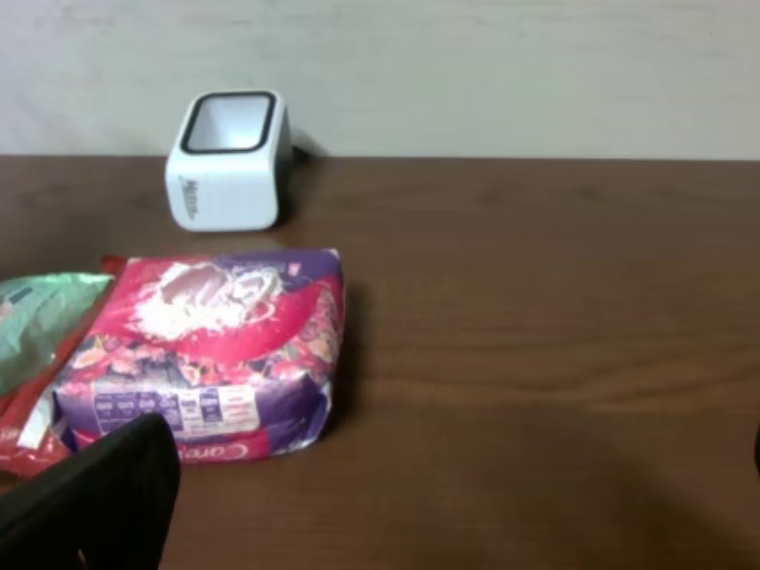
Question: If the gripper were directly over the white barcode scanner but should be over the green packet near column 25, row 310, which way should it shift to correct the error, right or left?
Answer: Left.

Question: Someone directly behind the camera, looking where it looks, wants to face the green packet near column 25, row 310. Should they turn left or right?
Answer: Left.

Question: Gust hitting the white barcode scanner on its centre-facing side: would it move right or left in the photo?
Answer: Left.

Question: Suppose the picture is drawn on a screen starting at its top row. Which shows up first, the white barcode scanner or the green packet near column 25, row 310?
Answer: The white barcode scanner.

